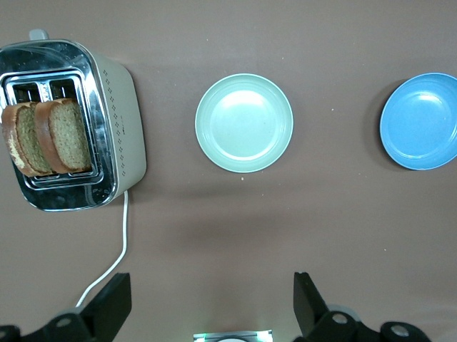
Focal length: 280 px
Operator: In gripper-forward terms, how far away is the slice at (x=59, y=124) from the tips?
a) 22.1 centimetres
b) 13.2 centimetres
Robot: a) 22.1 centimetres
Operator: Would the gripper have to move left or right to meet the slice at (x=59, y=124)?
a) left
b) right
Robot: a) left
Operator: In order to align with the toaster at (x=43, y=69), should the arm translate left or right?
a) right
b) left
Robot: b) left
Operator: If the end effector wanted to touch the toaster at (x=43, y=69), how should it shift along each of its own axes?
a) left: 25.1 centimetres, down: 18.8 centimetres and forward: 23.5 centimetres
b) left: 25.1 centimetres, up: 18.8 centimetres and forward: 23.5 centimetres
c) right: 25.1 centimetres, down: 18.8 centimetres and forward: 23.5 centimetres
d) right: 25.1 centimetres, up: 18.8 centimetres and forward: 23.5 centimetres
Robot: b) left: 25.1 centimetres, up: 18.8 centimetres and forward: 23.5 centimetres
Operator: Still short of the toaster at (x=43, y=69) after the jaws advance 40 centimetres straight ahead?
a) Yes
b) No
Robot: b) No
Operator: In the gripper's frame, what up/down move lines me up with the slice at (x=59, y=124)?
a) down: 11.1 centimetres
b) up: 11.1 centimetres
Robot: b) up: 11.1 centimetres
